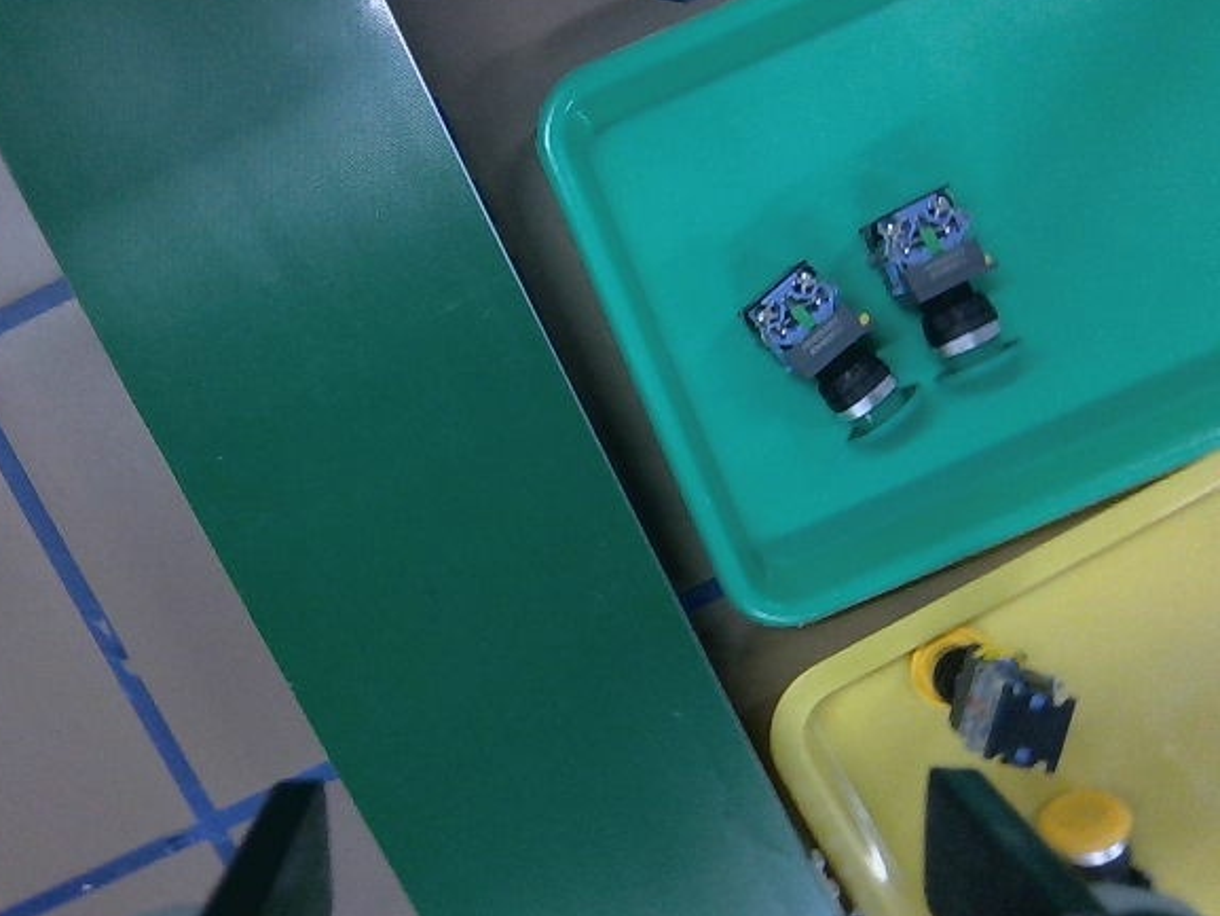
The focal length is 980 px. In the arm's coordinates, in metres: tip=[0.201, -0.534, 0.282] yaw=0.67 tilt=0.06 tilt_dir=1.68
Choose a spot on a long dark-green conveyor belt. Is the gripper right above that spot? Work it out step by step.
Long dark-green conveyor belt: at (208, 108)
Where the gripper would land: (563, 559)
Error right in the picture ≈ -0.124 m
Error up in the picture ≈ 0.170 m
Picture right, in the arm's axes = (cos(yaw), sin(yaw)) = (cos(0.67), sin(0.67)) = (0.784, 0.621)
Picture up, in the arm's axes = (-sin(yaw), cos(yaw)) = (-0.621, 0.784)
Move = error right × picture right + error up × picture up = -0.124 × (0.784, 0.621) + 0.170 × (-0.621, 0.784) = (-0.203, 0.056) m
New position = tip + move = (0.201, -0.534) + (-0.203, 0.056) = (-0.002, -0.478) m
Length of the move = √((-0.203)² + 0.056²) = 0.211 m
Lined up (within 0.02 m)? 0.211 ≥ 0.02, so no
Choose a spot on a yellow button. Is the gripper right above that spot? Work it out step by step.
Yellow button: at (1085, 823)
Where the gripper would land: (563, 559)
Error right in the picture ≈ 0.235 m
Error up in the picture ≈ -0.138 m
Picture right, in the arm's axes = (cos(yaw), sin(yaw)) = (cos(0.67), sin(0.67)) = (0.784, 0.621)
Picture up, in the arm's axes = (-sin(yaw), cos(yaw)) = (-0.621, 0.784)
Move = error right × picture right + error up × picture up = 0.235 × (0.784, 0.621) + (-0.138) × (-0.621, 0.784) = (0.270, 0.038) m
New position = tip + move = (0.201, -0.534) + (0.270, 0.038) = (0.471, -0.496) m
Length of the move = √(0.270² + 0.038²) = 0.273 m
Lined up (within 0.02 m)? 0.273 ≥ 0.02, so no
